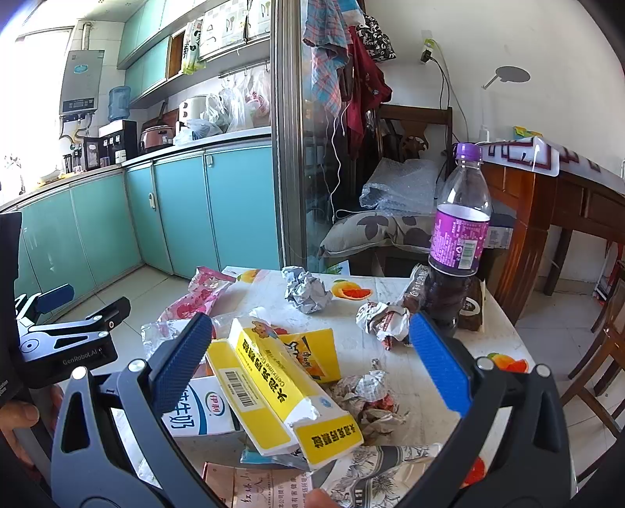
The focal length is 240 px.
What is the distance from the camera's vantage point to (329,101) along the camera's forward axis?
2.058 ft

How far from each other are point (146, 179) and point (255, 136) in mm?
804

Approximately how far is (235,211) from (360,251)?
1.760ft

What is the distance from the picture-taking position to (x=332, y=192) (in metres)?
0.85

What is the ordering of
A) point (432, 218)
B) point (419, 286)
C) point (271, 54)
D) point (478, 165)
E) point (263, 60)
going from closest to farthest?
1. point (478, 165)
2. point (419, 286)
3. point (271, 54)
4. point (432, 218)
5. point (263, 60)

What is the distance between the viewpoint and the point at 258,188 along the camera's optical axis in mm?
879

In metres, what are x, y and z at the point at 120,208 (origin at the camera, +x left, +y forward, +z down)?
(1.286, 1.237, -0.250)

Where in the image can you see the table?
[410,352]

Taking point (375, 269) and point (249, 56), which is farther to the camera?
point (249, 56)

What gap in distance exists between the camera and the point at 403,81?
0.95 metres

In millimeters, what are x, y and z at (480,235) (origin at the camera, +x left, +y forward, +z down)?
(-175, 204, -10)

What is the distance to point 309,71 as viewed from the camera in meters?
0.53

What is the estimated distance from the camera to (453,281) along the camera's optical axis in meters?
0.23

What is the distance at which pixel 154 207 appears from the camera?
3.748 ft

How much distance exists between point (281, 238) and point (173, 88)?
66.06 inches

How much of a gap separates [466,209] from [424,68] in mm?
1160

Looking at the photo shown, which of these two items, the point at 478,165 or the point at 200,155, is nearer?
the point at 478,165

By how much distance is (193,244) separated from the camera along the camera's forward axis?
3.729ft
